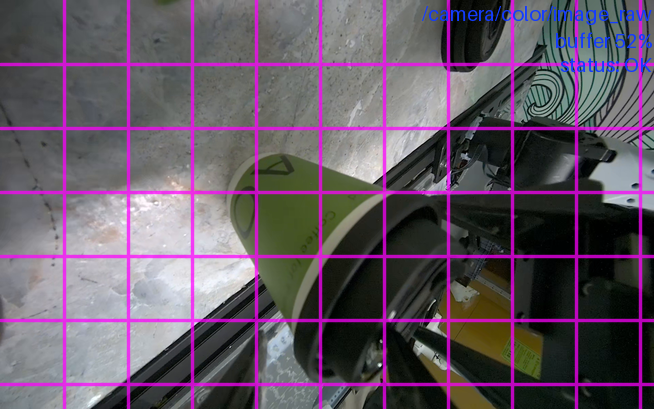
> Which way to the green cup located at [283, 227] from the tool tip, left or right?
Left
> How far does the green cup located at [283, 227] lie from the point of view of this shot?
Roughly 9.5 centimetres
